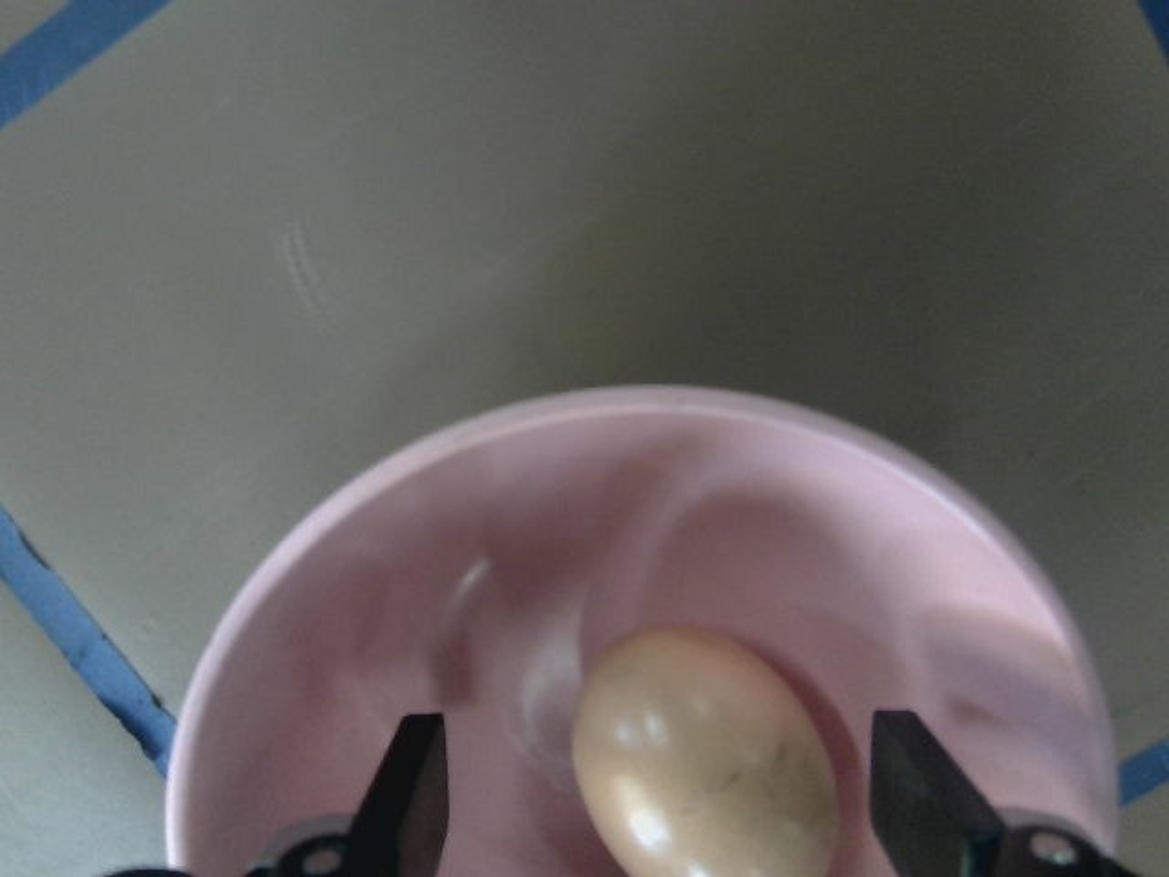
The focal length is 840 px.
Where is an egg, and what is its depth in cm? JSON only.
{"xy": [700, 757], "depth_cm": 13.6}
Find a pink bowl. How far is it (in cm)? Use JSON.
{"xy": [461, 583], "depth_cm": 17.3}
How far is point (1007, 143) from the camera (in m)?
0.156
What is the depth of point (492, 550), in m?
0.171
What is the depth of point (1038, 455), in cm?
16.7
